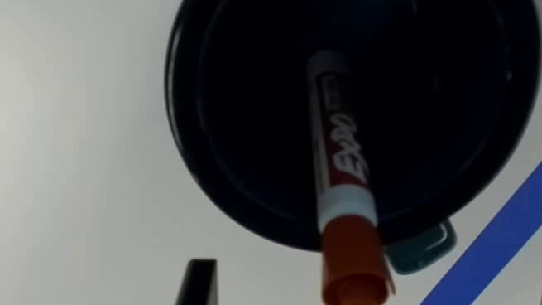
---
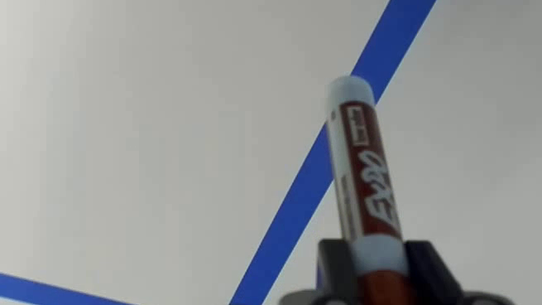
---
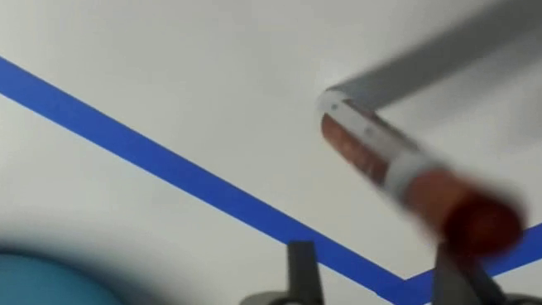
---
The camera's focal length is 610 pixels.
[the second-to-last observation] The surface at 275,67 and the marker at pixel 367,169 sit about 17.7cm from each other.
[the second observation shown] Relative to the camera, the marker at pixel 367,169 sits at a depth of 18.7cm.
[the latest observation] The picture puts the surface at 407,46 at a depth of 20.9cm.
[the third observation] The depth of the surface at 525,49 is 20.1cm.
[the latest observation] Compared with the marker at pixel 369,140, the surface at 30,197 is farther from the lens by 15.3cm.
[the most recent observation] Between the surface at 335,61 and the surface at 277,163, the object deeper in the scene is the surface at 277,163.
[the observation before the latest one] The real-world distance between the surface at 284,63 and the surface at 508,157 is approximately 16.4cm.
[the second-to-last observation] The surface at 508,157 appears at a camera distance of 40.0cm.
